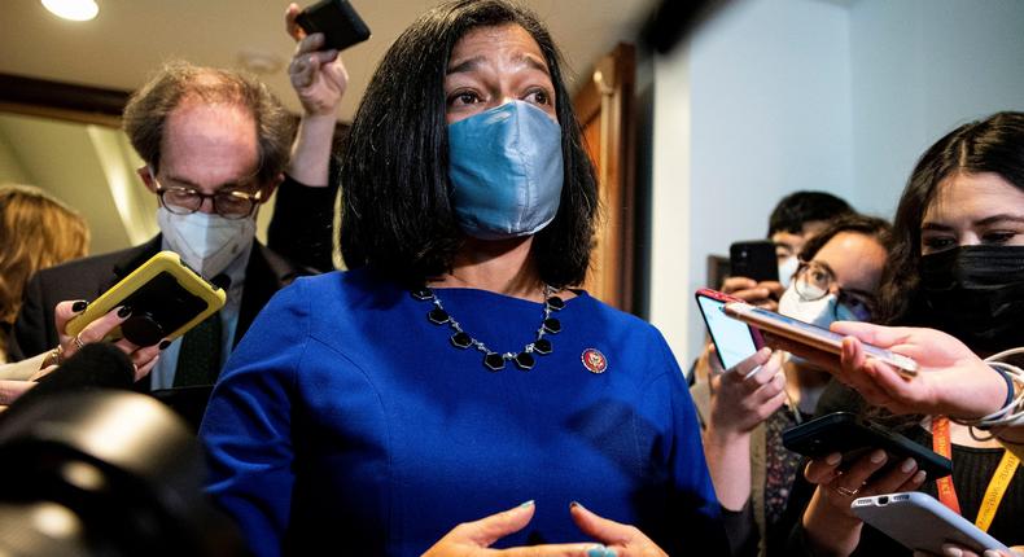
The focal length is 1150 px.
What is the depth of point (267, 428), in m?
0.860
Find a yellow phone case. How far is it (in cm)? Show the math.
Position in the image: (156, 302)
Edge pixels: (68, 323), (222, 289)
Size in pixels = √((222 − 68)² + (323 − 289)²) = 158 px
Physical size ≈ 13.6 cm
Distance from the camera = focal length × physical size / size in pixels = 1150 × 13.6 / 158 = 99.0 cm
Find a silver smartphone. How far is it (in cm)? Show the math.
Position in the image: (922, 522)
Edge pixels: (852, 503), (1007, 548)
Size in pixels = √((1007 − 852)² + (548 − 503)²) = 161 px
Physical size ≈ 12.6 cm
Distance from the camera = focal length × physical size / size in pixels = 1150 × 12.6 / 161 = 90.0 cm
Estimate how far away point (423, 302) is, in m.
0.962
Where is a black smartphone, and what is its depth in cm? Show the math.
Position in the image: (861, 442)
Edge pixels: (783, 431), (952, 463)
Size in pixels = √((952 − 783)² + (463 − 431)²) = 172 px
Physical size ≈ 13.7 cm
Distance from the camera = focal length × physical size / size in pixels = 1150 × 13.7 / 172 = 91.6 cm
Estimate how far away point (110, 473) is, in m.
0.492
